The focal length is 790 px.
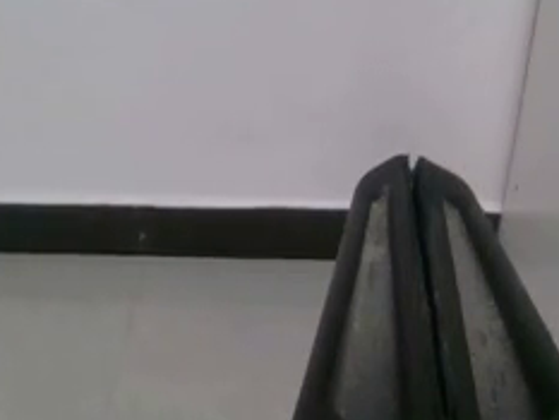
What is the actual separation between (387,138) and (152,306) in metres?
0.27

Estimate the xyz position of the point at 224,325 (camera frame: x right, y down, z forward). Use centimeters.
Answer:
(-5.1, 10.7, 72.7)

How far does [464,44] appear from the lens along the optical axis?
2.076 feet

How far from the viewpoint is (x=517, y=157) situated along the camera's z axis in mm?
673

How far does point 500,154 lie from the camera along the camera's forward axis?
69.9 cm

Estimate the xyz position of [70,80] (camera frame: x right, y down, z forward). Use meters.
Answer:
(-0.176, -0.110, 0.677)

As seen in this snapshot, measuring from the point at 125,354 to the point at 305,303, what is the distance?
0.556ft

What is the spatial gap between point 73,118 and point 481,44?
0.36 metres

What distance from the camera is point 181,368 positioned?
698 mm

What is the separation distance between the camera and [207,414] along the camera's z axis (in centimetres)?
66.7

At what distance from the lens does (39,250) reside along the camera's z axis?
2.553 feet

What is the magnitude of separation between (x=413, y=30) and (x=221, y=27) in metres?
0.16

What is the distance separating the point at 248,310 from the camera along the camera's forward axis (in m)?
0.74

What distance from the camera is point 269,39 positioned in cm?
64.4

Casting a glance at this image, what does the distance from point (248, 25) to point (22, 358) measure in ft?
1.17

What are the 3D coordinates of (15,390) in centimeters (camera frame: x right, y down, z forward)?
(-22.7, 15.6, 69.1)

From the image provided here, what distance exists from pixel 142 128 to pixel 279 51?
145 millimetres

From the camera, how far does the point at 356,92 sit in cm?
66.8
